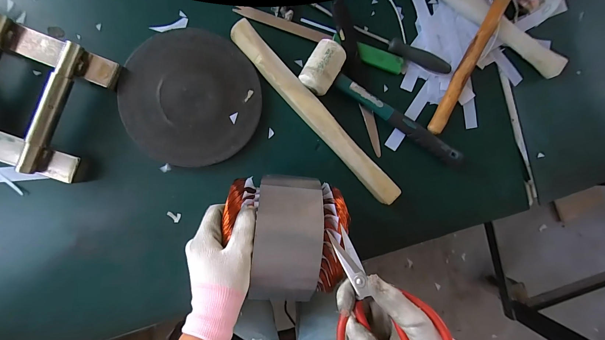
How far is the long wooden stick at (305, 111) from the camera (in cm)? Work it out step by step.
Edges: (233, 24), (394, 201)
True size parallel to the image plane ~ 35.3 cm
Apparent size = sqrt((394 - 233)**2 + (201 - 24)**2) = 239 px
Focal length ~ 280 px
Distance = focal length * true size / apparent size = 280 * 35.3 / 239 = 41.4 cm
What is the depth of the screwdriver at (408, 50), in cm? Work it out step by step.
Edges: (354, 26), (450, 72)
True size parallel to the image plane ~ 16.5 cm
Apparent size = sqrt((450 - 354)**2 + (72 - 26)**2) = 106 px
Distance = focal length * true size / apparent size = 280 * 16.5 / 106 = 43.6 cm
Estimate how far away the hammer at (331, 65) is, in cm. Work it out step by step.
Edges: (317, 46), (452, 165)
True size parallel to the image plane ~ 27.4 cm
Apparent size = sqrt((452 - 317)**2 + (165 - 46)**2) = 180 px
Distance = focal length * true size / apparent size = 280 * 27.4 / 180 = 42.6 cm
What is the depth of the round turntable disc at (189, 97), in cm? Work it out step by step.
Edges: (116, 97), (262, 97)
True size parallel to the image plane ~ 21.2 cm
Apparent size = 262 - 116 = 146 px
Distance = focal length * true size / apparent size = 280 * 21.2 / 146 = 40.7 cm
